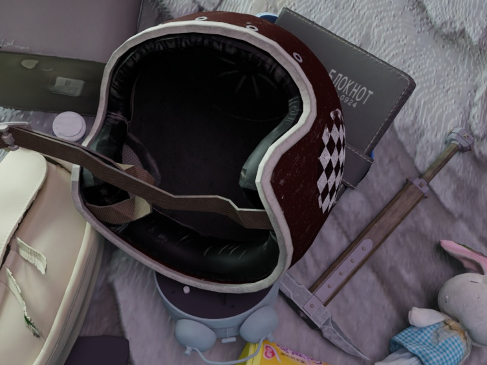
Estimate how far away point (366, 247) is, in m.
0.66
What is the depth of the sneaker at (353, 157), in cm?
67.9
